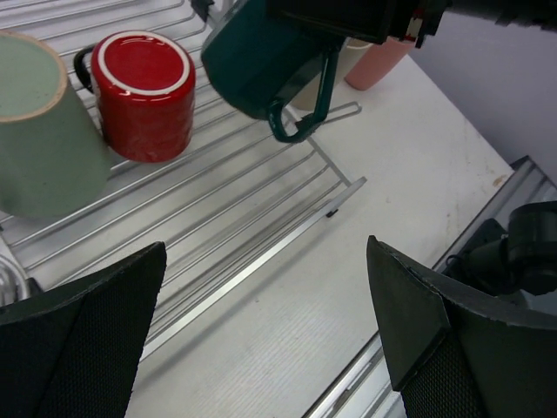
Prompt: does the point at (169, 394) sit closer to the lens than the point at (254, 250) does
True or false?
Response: true

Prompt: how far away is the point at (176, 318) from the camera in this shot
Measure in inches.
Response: 13.0 inches

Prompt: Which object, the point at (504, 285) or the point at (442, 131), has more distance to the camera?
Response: the point at (442, 131)

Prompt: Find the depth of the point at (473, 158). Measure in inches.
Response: 22.8 inches

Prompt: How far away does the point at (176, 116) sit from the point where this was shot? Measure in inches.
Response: 11.5 inches

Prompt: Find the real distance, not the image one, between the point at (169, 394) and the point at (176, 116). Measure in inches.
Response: 9.8 inches

